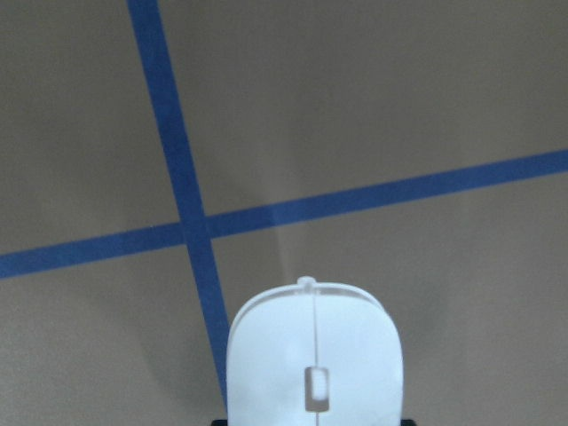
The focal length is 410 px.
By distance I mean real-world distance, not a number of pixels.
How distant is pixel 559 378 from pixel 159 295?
205 millimetres

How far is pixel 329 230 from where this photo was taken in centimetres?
17.8

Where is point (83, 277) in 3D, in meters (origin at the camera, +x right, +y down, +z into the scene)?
(-0.084, 0.026, 0.172)

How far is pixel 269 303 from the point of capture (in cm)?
13.0

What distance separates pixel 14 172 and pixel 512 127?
0.204m

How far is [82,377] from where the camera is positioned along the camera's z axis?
183mm

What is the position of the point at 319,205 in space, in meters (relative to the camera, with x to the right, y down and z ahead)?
(0.015, -0.004, 0.175)

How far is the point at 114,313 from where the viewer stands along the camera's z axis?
0.177 m

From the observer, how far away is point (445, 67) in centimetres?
16.7

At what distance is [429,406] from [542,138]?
0.452 ft

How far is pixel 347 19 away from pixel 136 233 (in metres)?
0.119

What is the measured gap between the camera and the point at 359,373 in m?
0.131

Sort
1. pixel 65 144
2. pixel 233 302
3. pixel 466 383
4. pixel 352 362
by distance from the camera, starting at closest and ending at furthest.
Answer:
pixel 352 362, pixel 65 144, pixel 233 302, pixel 466 383

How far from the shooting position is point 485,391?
0.681ft

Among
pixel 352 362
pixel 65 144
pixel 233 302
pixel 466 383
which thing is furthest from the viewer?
pixel 466 383

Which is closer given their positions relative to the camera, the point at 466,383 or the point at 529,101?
the point at 529,101

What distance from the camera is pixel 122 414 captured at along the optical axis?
18.9 cm

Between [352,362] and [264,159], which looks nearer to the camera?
[352,362]

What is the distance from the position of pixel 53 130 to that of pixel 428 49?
149 millimetres

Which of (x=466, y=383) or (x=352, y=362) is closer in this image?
(x=352, y=362)

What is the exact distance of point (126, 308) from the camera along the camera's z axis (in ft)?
0.581

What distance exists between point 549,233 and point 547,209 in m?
0.012

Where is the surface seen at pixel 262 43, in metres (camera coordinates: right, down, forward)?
(-0.008, -0.065, 0.156)
